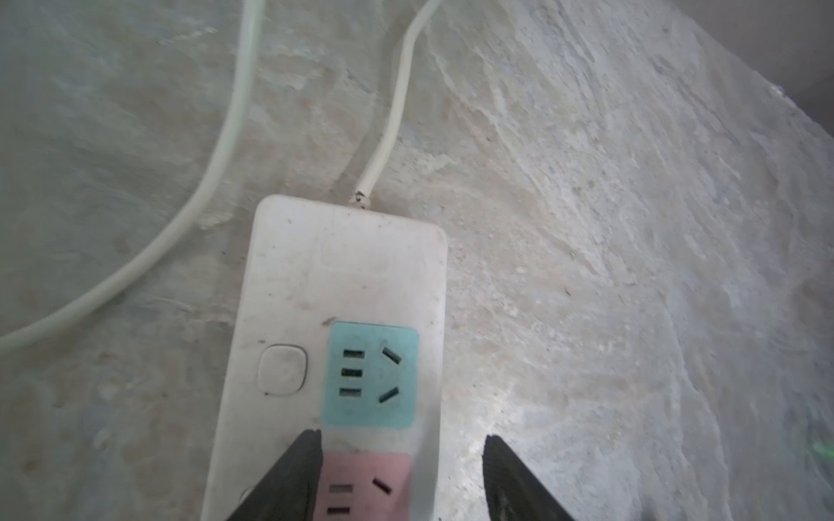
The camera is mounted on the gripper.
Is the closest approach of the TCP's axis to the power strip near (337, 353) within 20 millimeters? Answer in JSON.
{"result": false}
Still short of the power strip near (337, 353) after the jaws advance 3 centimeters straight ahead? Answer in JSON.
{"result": false}
